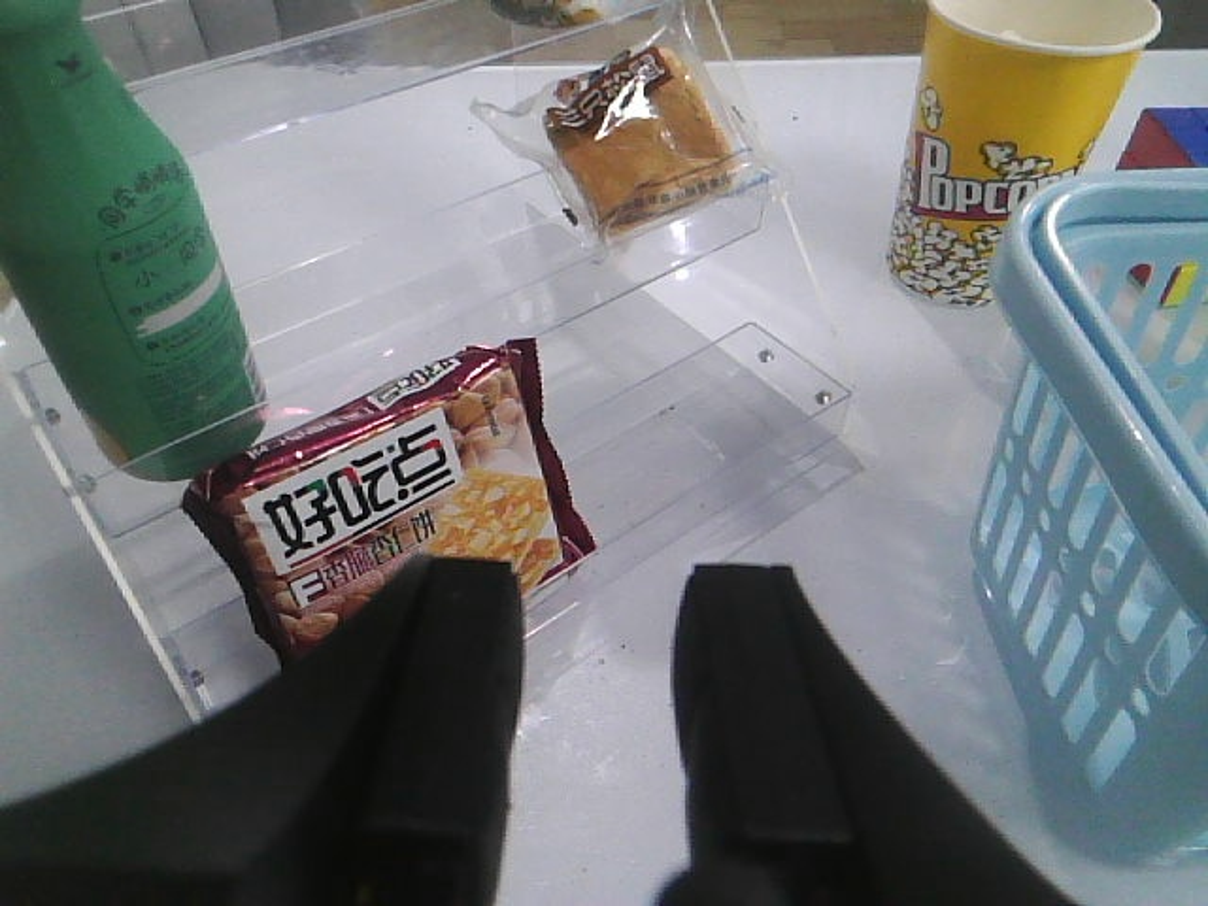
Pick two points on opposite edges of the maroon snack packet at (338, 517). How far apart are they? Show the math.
Real size ≈ 14.2 cm
Edges: (220, 552), (555, 453)
Apparent size = √((555 - 220)² + (552 - 453)²) = 349 px
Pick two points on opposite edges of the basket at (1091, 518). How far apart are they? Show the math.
Real size ≈ 26.0 cm
Edges: (1090, 178), (1090, 848)
Apparent size = 848 - 178 = 670 px
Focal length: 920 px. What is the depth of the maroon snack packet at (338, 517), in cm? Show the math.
Distance = focal length × real size / apparent size = 920 × 14.2 / 349 = 37.4 cm
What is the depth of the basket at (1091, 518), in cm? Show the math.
Distance = focal length × real size / apparent size = 920 × 26.0 / 670 = 35.7 cm
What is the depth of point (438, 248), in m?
0.65
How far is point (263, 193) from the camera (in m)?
0.70
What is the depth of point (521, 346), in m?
0.39
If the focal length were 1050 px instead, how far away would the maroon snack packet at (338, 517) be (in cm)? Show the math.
Distance = focal length × real size / apparent size = 1050 × 14.2 / 349 = 42.7 cm
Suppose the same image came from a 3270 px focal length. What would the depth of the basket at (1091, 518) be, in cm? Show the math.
Distance = focal length × real size / apparent size = 3270 × 26.0 / 670 = 126.9 cm
